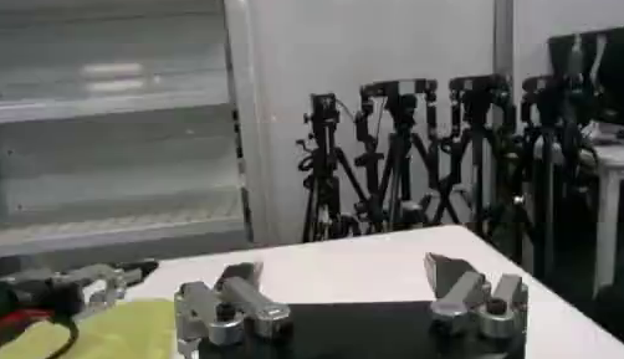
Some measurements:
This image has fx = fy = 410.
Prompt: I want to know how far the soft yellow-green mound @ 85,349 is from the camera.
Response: 20.5 inches

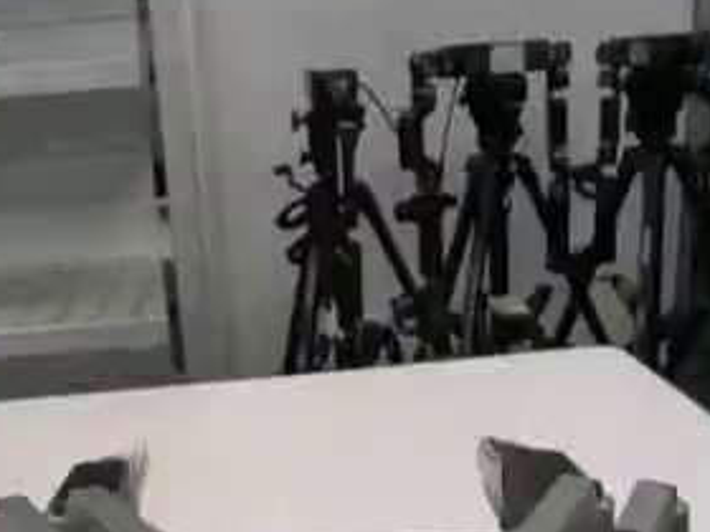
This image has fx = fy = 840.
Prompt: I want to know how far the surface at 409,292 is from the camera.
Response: 53.7 inches

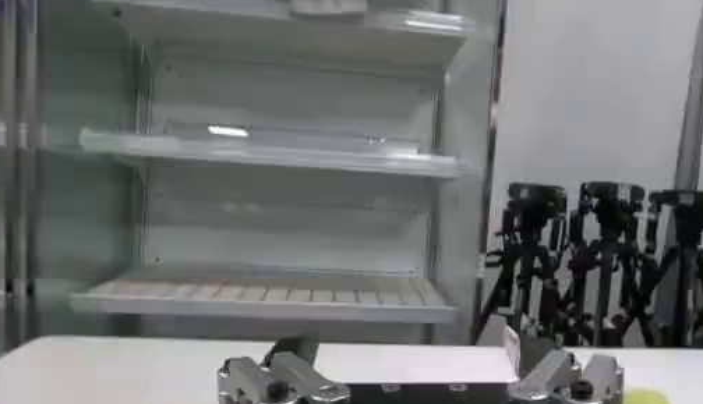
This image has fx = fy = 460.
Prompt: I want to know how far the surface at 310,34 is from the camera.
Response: 49.1 inches

